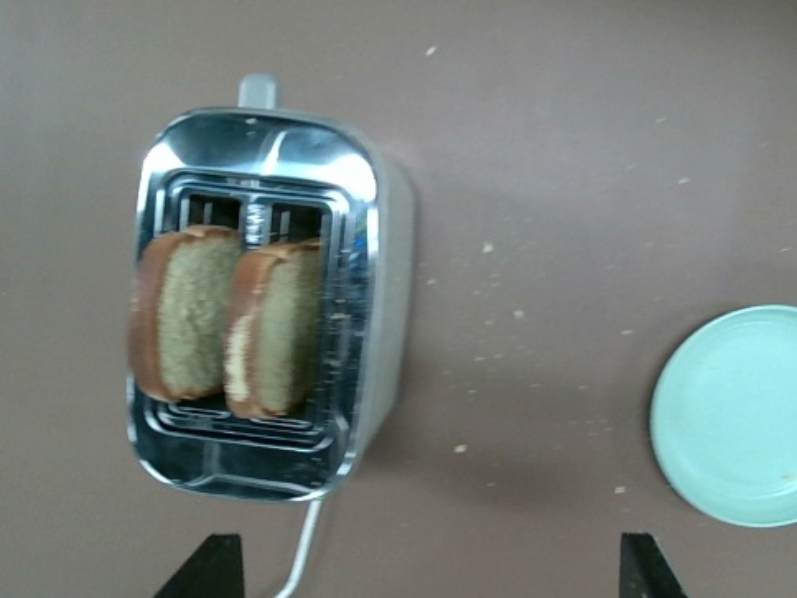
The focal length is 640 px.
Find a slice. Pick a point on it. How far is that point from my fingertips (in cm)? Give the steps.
Where the fingertips would meet: at (434, 546), depth ≈ 16.4 cm
Slice: at (178, 315), depth ≈ 36.9 cm
Forward = object depth - fingertip depth = 36.9 - 16.4 = 20.5 cm
Right of the fingertips ≈ -16.2 cm
Down from the fingertips ≈ -5.6 cm
Distance = √(forward² + right² + down²) = √(20.5² + (-16.2)² + (-5.6)²) = 26.7 cm
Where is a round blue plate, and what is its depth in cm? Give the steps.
Pixel: (768, 401)
Opposite edges: (767, 307), (767, 526)
Apparent size = 526 - 307 = 219 px
Real size ≈ 19.8 cm
Depth = focal length × real size / apparent size = 640 × 19.8 / 219 = 57.9 cm
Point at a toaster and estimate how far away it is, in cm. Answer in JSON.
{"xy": [269, 173], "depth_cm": 38.6}
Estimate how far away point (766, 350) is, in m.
0.564
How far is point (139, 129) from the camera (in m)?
0.567
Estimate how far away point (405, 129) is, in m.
0.561
